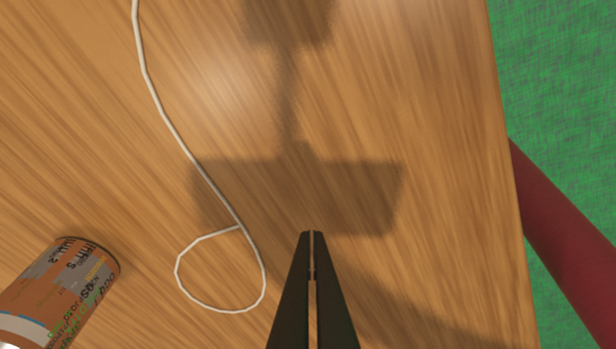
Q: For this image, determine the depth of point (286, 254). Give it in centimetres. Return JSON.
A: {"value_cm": 31.6}
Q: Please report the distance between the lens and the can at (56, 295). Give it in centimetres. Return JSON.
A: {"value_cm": 27.9}
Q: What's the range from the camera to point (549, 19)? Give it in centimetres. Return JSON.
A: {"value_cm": 75.8}
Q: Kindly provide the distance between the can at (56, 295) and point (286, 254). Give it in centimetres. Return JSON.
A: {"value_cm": 20.5}
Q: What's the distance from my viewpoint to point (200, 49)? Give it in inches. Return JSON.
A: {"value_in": 8.3}
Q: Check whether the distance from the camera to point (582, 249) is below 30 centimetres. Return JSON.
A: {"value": false}
